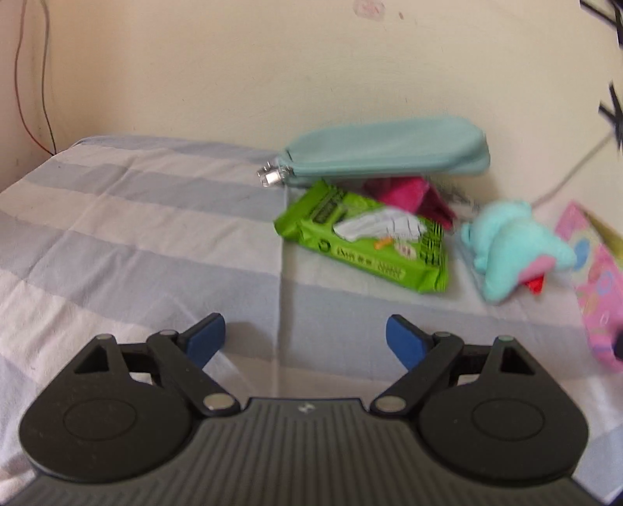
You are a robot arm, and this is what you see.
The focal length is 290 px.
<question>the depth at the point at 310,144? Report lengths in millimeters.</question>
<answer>296 millimeters</answer>
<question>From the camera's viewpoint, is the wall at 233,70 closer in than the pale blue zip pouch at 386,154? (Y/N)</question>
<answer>N</answer>
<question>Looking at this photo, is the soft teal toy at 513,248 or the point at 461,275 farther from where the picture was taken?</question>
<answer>the point at 461,275</answer>
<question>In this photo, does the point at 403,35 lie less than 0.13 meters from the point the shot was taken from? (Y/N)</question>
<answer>N</answer>
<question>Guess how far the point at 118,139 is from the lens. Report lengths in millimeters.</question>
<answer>334 millimeters</answer>
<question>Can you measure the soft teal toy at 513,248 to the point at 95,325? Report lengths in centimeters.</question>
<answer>28.6 centimeters</answer>
